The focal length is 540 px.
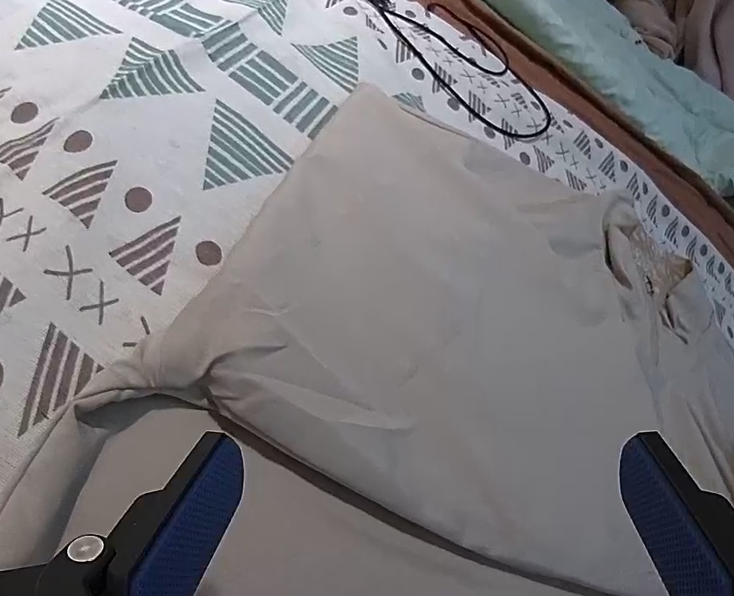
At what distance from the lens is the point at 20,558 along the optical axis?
0.415 ft

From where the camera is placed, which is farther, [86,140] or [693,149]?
[693,149]

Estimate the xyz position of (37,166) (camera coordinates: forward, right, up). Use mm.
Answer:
(218, -160, 61)

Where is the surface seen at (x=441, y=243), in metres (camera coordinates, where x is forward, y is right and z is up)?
(0.338, 0.047, 0.035)

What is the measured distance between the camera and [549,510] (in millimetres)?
259

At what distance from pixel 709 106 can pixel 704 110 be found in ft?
0.101

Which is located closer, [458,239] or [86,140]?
[86,140]

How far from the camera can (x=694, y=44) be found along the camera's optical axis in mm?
1076

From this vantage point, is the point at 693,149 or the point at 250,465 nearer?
the point at 250,465

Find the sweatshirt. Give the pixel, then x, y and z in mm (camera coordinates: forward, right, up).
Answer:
[423, 329], at (289, 31, -17)

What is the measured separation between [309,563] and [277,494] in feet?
0.098

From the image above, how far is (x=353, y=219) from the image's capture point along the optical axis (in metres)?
0.308

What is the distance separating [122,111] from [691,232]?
68.4 centimetres

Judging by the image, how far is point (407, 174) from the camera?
359 millimetres

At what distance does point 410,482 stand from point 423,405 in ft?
0.148

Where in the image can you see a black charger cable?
(384,5)

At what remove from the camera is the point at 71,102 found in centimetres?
24.9

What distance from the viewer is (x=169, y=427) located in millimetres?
193

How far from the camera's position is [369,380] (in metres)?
0.249
